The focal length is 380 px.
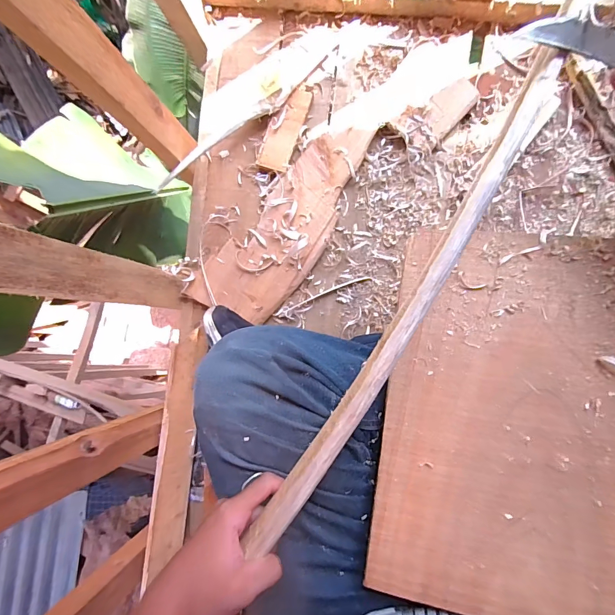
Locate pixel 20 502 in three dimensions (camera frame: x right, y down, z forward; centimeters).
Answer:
(-25.9, 17.7, 33.3)

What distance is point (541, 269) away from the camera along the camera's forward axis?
337mm

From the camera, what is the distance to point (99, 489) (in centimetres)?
146.7

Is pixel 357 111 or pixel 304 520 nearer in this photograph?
pixel 304 520

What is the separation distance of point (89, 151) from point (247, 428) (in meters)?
0.952

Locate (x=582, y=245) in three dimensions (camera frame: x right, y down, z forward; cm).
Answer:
(24.2, -5.4, 33.4)

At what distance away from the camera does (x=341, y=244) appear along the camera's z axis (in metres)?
0.537

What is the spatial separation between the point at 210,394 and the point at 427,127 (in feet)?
1.432

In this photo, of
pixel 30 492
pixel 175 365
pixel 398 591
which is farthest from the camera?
pixel 175 365

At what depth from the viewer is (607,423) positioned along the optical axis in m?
0.306

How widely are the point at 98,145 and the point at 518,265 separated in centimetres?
103.8

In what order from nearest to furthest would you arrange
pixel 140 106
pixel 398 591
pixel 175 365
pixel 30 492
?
pixel 398 591, pixel 30 492, pixel 140 106, pixel 175 365

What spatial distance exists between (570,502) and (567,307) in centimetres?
16.0

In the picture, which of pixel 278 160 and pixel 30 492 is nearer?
pixel 30 492

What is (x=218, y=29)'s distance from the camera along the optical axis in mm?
570

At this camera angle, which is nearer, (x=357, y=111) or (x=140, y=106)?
(x=140, y=106)

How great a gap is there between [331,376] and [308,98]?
409mm

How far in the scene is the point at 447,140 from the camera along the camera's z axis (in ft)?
1.723

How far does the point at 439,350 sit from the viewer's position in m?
0.340

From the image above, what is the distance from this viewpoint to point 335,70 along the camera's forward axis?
0.543 metres

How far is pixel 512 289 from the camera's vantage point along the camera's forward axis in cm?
33.9

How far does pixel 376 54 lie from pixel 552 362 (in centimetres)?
46.4

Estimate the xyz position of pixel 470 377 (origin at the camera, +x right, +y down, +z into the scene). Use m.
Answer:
(0.143, 0.063, 0.329)
